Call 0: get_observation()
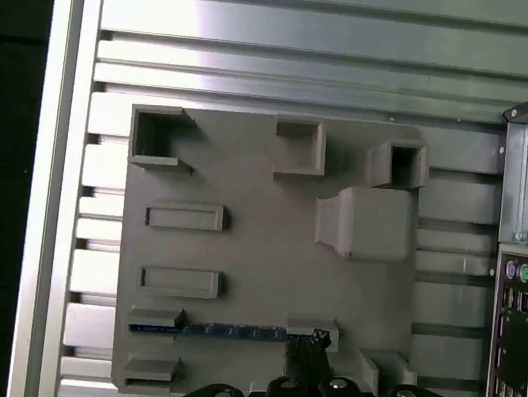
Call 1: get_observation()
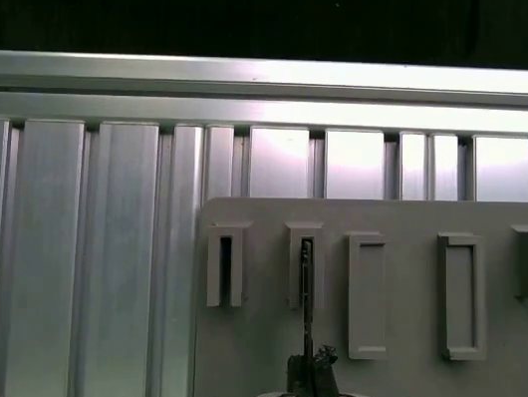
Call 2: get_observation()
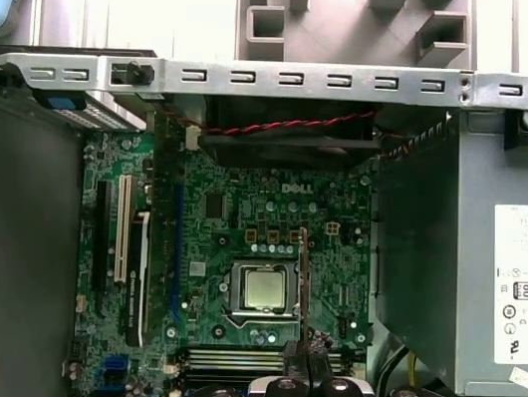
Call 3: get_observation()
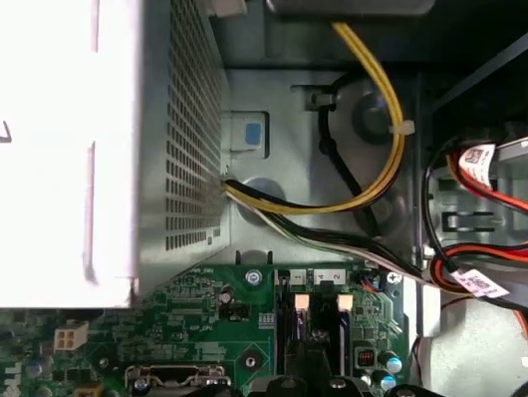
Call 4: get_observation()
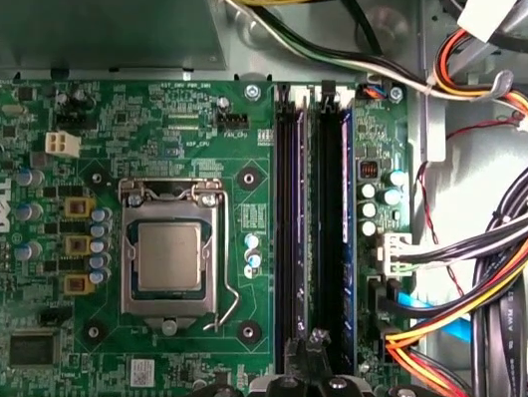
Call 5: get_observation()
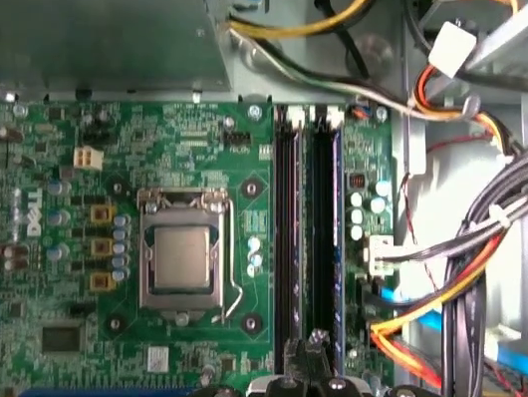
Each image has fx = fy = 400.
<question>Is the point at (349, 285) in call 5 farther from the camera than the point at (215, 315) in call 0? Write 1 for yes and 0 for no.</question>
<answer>0</answer>
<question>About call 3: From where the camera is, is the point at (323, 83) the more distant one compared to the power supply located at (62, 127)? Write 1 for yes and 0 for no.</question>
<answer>1</answer>
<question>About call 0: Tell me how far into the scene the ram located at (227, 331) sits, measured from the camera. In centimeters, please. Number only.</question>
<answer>26.8</answer>
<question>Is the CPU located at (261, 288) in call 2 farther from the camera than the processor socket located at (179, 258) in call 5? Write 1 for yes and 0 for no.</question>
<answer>1</answer>
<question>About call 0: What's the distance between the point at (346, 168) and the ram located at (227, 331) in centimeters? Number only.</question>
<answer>14.2</answer>
